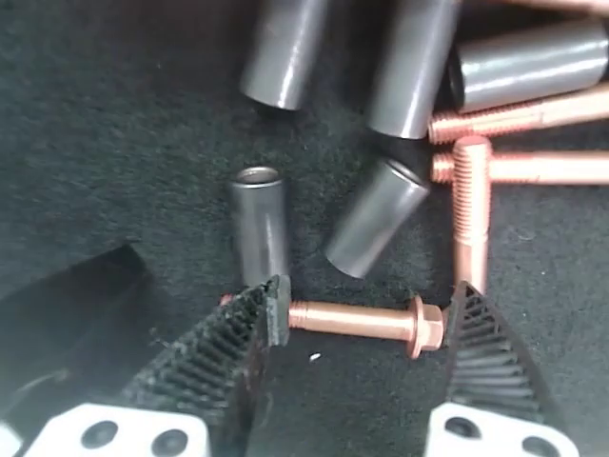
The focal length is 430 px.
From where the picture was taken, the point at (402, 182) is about 0.133 meters away.
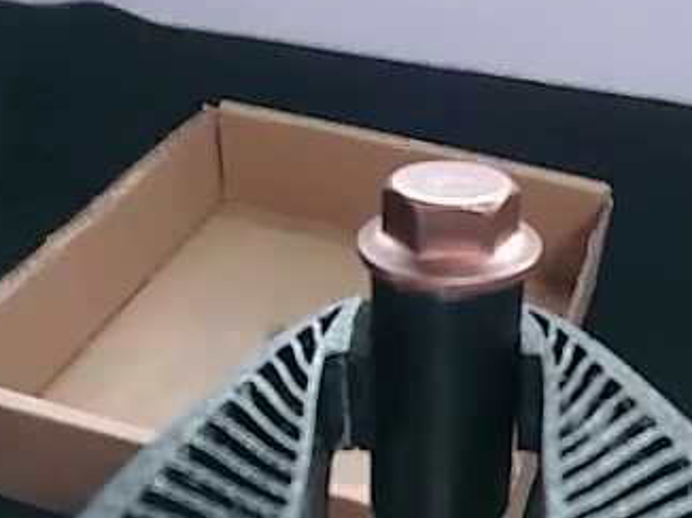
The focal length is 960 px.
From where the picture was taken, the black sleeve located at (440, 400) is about 0.121 meters away.
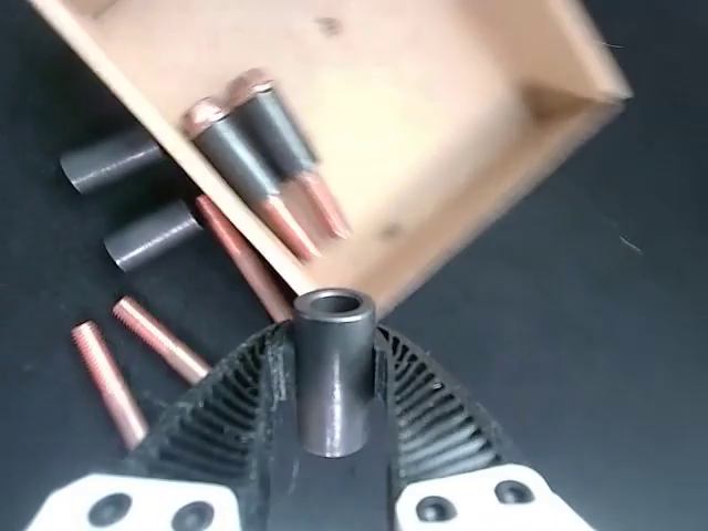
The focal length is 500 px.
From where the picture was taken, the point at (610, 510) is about 0.314 meters away.
